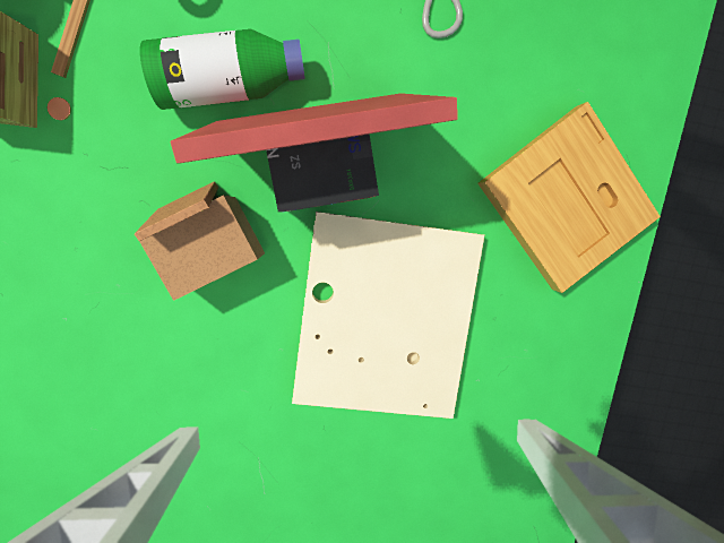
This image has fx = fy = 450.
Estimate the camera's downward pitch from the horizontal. 81 deg
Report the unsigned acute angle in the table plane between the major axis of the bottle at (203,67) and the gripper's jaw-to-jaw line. 7 deg
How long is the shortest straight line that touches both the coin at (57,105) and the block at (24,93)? 0.008 m
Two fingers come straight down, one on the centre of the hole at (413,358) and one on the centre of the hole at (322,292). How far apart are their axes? 0.106 m
